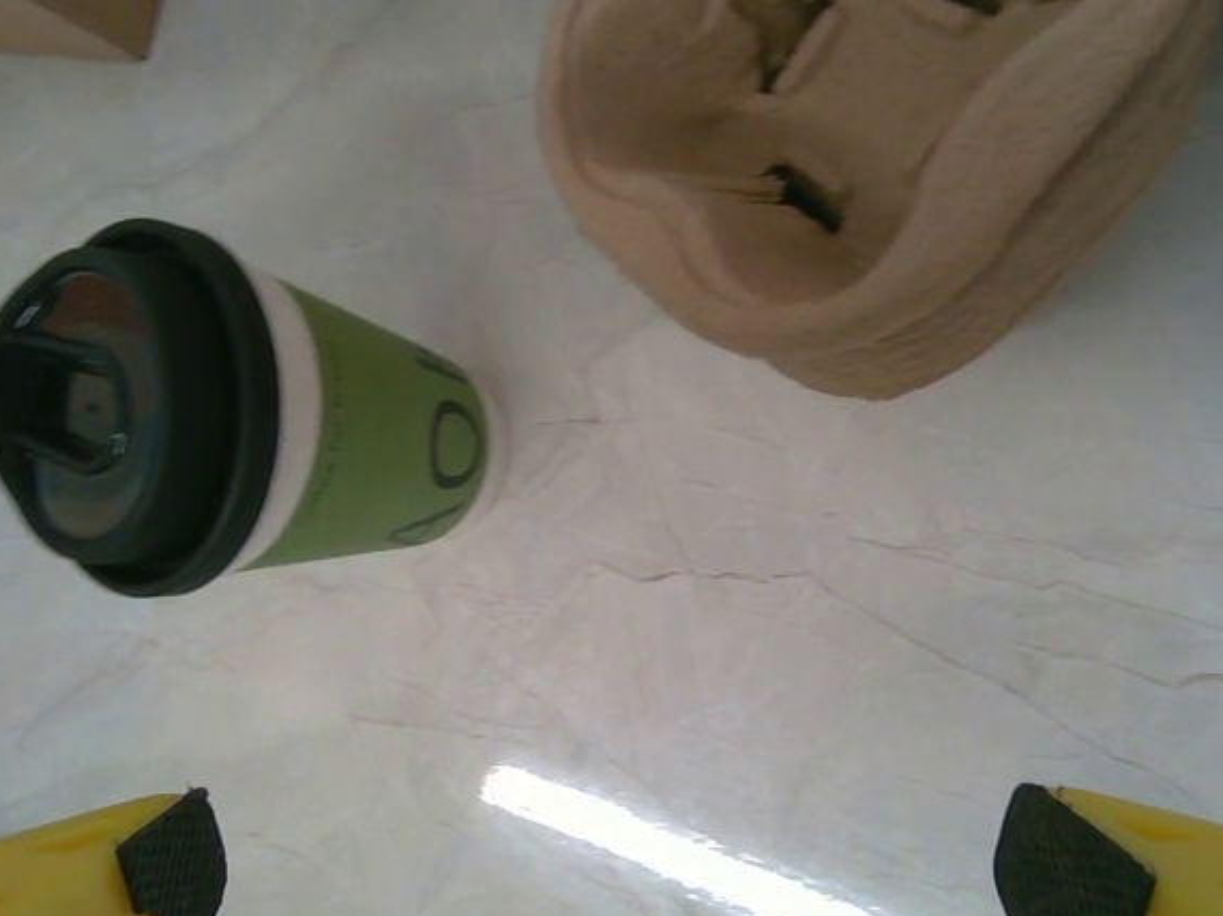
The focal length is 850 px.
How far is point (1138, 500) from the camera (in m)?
0.200
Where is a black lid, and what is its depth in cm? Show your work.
Position in the image: (125, 365)
Endpoints: (62, 257), (220, 571)
Span in pixels = sqrt((220 - 62)**2 + (571 - 257)**2) = 352 px
True span ~ 7.9 cm
Distance = focal length * true span / span in pixels = 850 * 7.9 / 352 = 19.1 cm
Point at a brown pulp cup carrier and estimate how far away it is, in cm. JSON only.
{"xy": [850, 187], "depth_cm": 17.6}
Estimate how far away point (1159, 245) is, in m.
0.199
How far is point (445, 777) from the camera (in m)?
0.295
